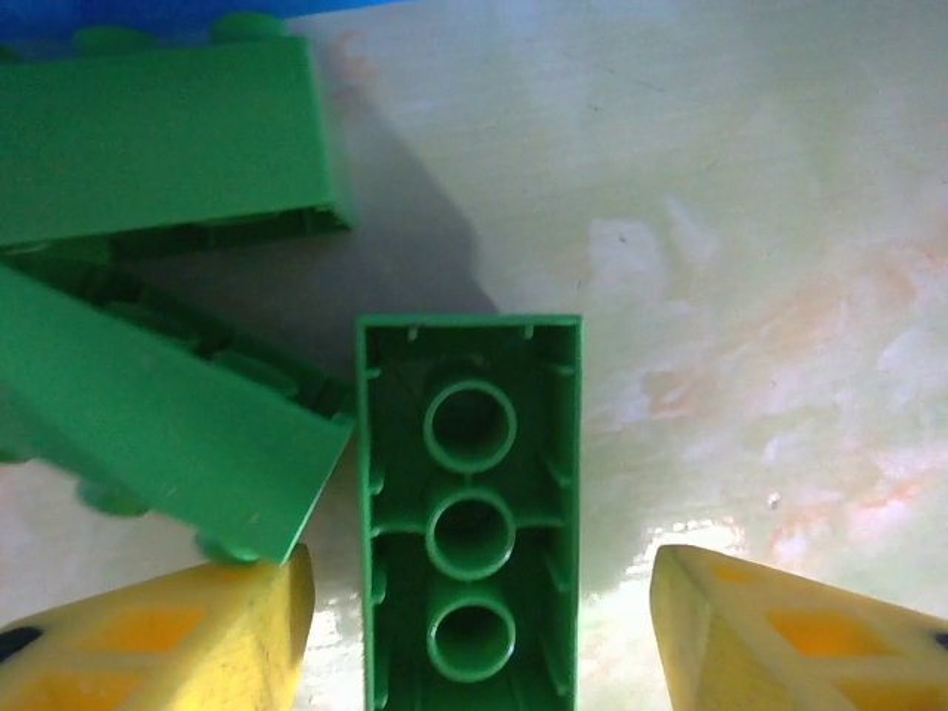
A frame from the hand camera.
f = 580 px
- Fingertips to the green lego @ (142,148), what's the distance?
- My estimate: 2.8 in.
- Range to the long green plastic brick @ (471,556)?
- 3.4 in, roughly.
